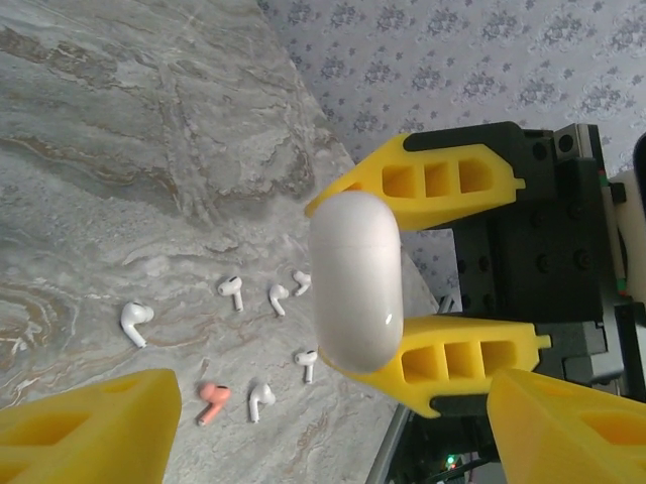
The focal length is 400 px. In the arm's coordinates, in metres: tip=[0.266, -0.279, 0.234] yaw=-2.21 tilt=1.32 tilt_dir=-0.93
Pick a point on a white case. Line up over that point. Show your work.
White case: pixel (353, 280)
Going straight down, the gripper lands at: (329, 388)
Offset right in the picture ≈ -0.011 m (measured parallel to the ground, though from here the point appears right of the landing spot)
Offset up in the picture ≈ 0.017 m
Picture right, in the arm's axes = (cos(yaw), sin(yaw)) = (cos(-2.21), sin(-2.21)) = (-0.597, -0.803)
Picture up, in the arm's axes = (-sin(yaw), cos(yaw)) = (0.803, -0.597)
Move = offset right · picture right + offset up · picture up = -0.011 · (-0.597, -0.803) + 0.017 · (0.803, -0.597) = (0.020, -0.001) m
New position = tip + move = (0.266, -0.279) + (0.020, -0.001) = (0.286, -0.280) m
Length of the move = √(0.020² + (-0.001)²) = 0.02002 m
Already lined up (within 0.02 m)? 0.02002 ≥ 0.02, so no
